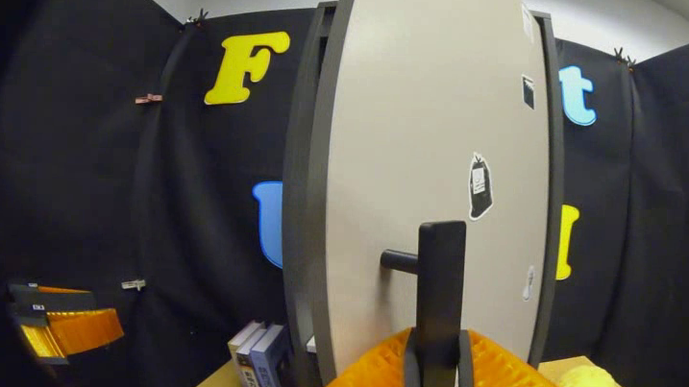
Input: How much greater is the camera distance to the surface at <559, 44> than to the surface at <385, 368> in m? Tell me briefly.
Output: It's 0.773 m farther away.
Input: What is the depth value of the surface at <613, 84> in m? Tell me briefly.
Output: 0.827 m.
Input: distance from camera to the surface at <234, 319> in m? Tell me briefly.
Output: I'd estimate 0.964 m.
